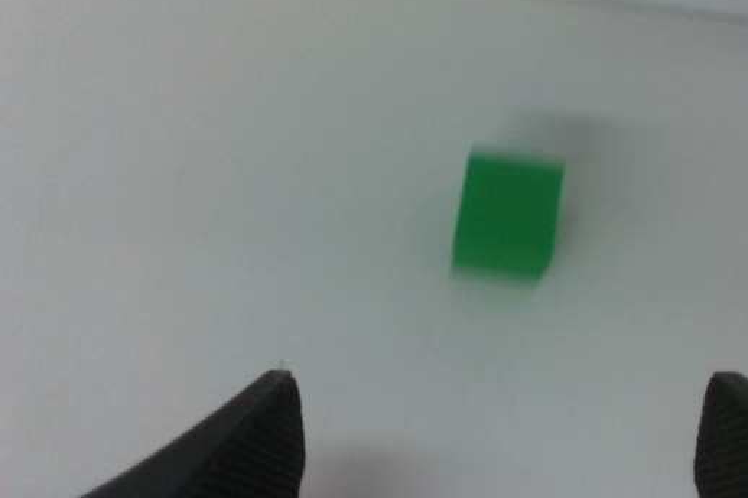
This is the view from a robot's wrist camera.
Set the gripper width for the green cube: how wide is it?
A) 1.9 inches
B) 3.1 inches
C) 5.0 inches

A

